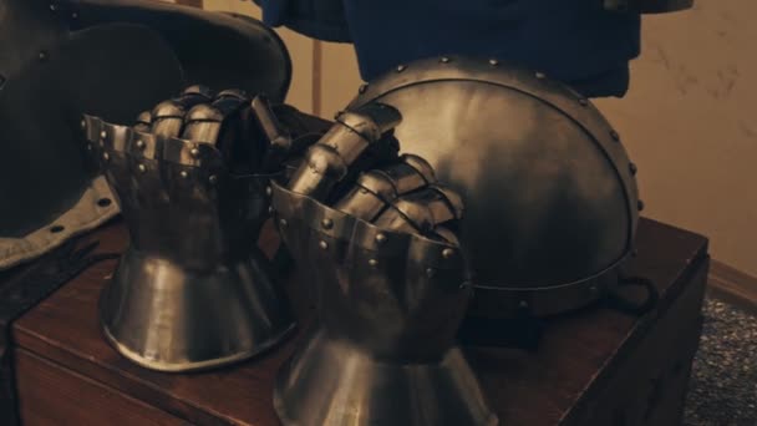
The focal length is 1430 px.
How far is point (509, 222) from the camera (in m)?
1.195
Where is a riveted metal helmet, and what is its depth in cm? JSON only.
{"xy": [519, 178], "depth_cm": 119.6}
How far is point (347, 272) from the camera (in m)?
1.042
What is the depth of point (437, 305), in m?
1.043
